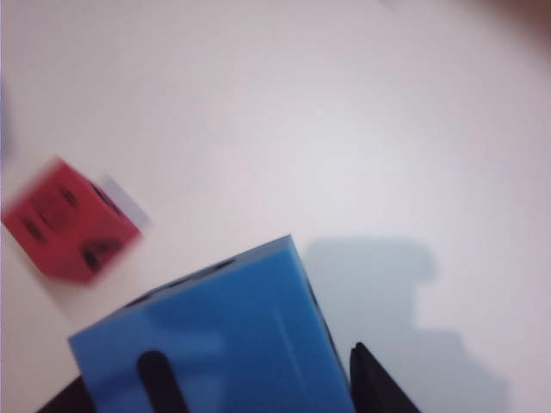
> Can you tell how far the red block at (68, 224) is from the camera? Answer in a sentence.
In camera coordinates, the red block at (68, 224) has a depth of 23.8 cm.
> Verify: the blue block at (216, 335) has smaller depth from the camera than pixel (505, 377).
Yes
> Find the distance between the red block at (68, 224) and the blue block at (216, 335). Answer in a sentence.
The direct distance between the red block at (68, 224) and the blue block at (216, 335) works out to 20.2 cm.
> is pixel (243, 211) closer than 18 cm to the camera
No
